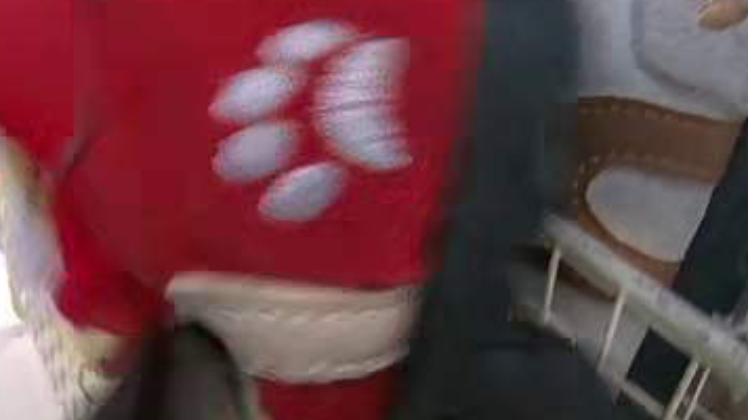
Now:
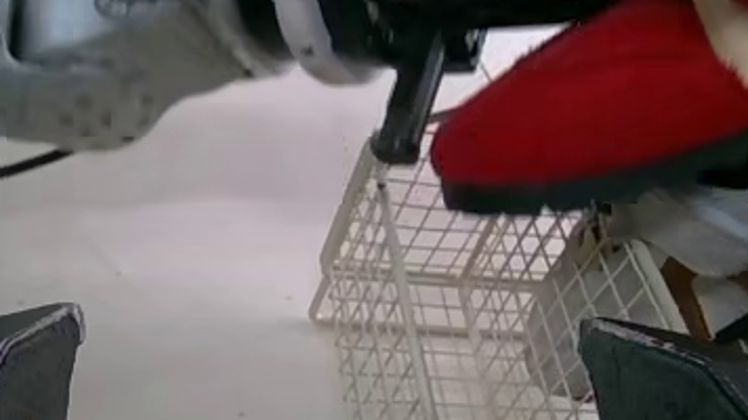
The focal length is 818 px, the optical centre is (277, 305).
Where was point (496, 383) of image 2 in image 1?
hidden
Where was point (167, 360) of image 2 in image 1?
out of view
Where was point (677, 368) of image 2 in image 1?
on the gripper
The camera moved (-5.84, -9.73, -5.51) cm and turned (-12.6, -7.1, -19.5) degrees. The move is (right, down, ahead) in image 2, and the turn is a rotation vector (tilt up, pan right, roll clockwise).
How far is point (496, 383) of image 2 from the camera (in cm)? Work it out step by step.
Same point in image 1: hidden, so can't triangulate
Depth ~ 37.3 cm
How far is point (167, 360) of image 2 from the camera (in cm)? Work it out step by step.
Same point in image 1: out of view, so can't triangulate
Depth ~ 35.0 cm
